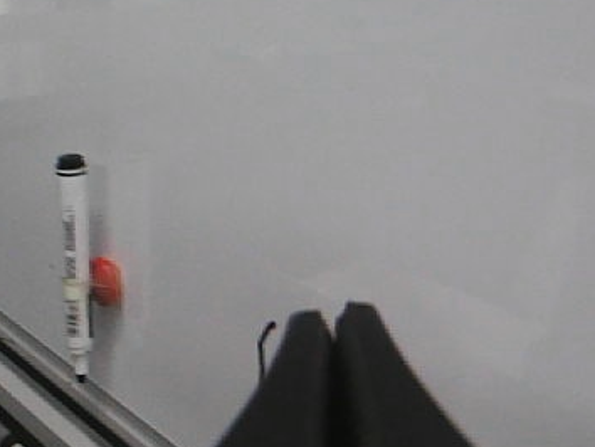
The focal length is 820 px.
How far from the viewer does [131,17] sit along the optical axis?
1.309 ft

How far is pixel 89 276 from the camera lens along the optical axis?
1.505ft

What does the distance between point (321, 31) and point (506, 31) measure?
3.25 inches

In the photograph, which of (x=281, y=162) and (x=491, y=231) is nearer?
(x=491, y=231)

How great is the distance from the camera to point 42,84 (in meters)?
0.481

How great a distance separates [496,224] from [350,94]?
0.076m

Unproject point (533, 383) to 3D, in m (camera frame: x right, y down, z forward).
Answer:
(0.081, 0.055, 0.285)

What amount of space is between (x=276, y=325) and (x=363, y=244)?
7.3 cm

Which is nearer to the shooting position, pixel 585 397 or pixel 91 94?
pixel 585 397

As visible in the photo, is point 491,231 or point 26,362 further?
point 26,362

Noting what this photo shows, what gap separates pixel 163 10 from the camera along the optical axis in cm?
38.0

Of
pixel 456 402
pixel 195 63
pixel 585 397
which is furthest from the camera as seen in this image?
pixel 195 63

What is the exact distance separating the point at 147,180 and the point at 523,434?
225 mm

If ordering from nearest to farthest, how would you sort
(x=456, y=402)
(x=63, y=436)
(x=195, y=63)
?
(x=456, y=402) < (x=195, y=63) < (x=63, y=436)

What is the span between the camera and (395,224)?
1.021 feet

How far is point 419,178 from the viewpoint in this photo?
297mm

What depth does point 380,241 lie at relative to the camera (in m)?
0.319

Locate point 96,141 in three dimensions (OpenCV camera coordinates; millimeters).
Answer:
(-109, -45, 453)

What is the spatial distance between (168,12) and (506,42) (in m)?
0.180

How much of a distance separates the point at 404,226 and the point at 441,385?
63 millimetres

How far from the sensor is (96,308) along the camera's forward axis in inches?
19.47

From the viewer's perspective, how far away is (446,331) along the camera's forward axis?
0.309 metres

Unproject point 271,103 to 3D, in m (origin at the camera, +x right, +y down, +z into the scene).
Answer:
(-0.011, -0.050, 0.343)
